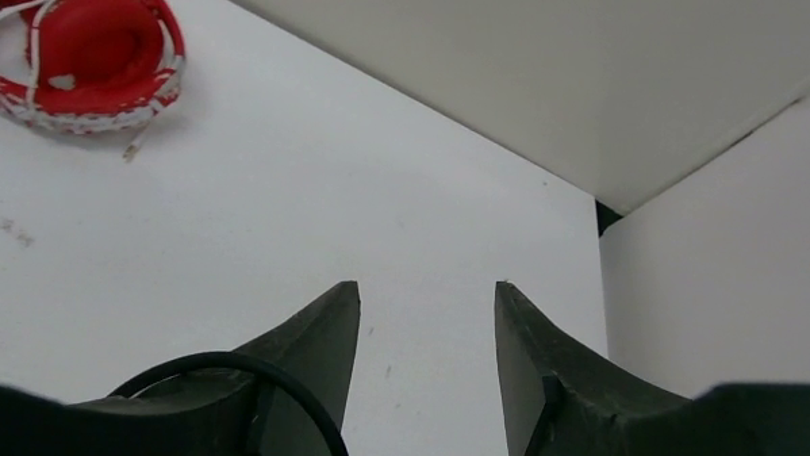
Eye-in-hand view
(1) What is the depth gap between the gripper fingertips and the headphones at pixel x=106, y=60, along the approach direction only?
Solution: 262 millimetres
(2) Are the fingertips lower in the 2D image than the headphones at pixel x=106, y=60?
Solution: yes
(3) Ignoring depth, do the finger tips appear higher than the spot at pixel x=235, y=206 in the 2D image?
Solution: no
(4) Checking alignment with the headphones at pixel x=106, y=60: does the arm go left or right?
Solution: left
